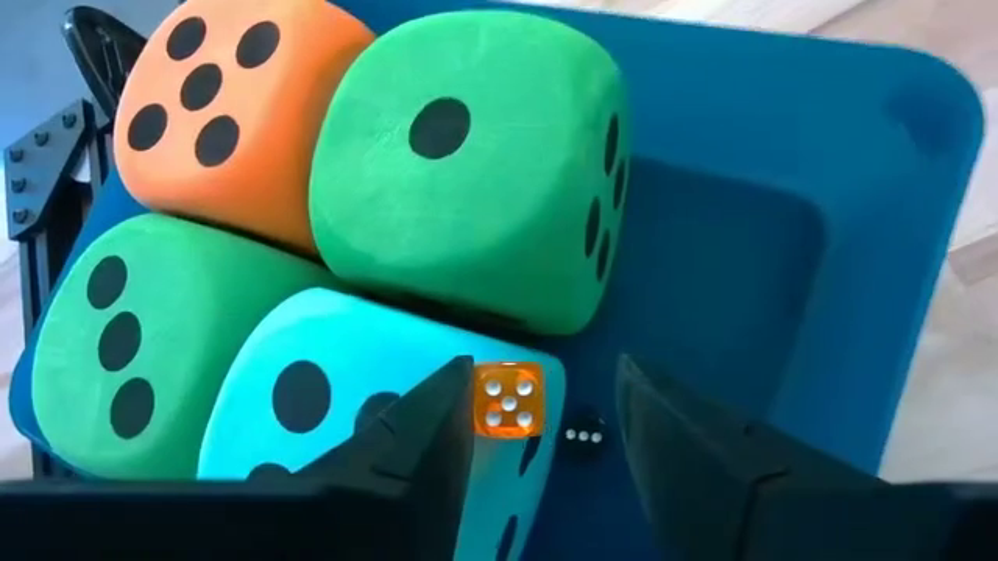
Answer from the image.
the blue tray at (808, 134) forward offset from fingertips along the gripper's axis	2.2 inches
wrist-cam TCP alignment to the blue tray	right by 3.1 inches; up by 1.8 inches
the small orange die lateral displacement from the jaws	left by 0.4 inches
